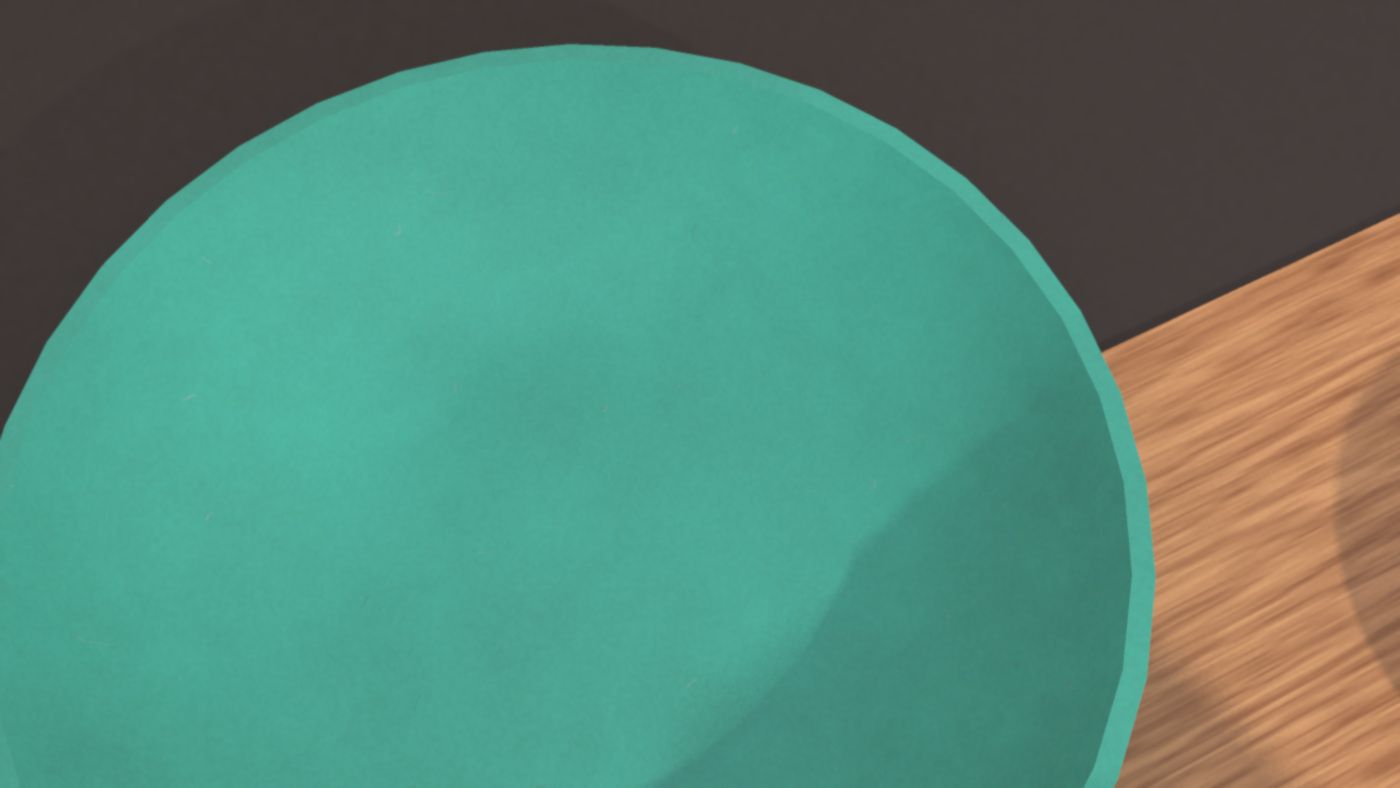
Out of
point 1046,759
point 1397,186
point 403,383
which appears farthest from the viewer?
point 1397,186

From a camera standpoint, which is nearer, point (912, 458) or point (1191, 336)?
point (912, 458)

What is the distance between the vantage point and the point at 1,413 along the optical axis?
0.23 metres

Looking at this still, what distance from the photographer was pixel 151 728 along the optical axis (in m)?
0.19

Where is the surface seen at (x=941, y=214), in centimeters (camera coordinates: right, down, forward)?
(3.6, -2.7, 20.8)

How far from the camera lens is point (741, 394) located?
0.22 metres

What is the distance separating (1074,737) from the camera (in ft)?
0.57

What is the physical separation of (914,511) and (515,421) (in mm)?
63

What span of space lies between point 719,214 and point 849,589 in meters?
0.06

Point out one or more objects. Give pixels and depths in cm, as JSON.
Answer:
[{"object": "bowl", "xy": [573, 460], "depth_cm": 21.7}]

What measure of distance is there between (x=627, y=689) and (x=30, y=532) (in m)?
0.08

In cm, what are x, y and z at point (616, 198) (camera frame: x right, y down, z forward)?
(-1.3, -3.1, 22.6)

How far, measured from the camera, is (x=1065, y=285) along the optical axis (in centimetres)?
23.8

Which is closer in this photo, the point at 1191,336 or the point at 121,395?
the point at 121,395

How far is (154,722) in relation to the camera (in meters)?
0.19

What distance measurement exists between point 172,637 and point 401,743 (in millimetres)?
35

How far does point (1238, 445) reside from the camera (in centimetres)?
22.3

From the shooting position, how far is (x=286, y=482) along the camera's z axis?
8.37 inches
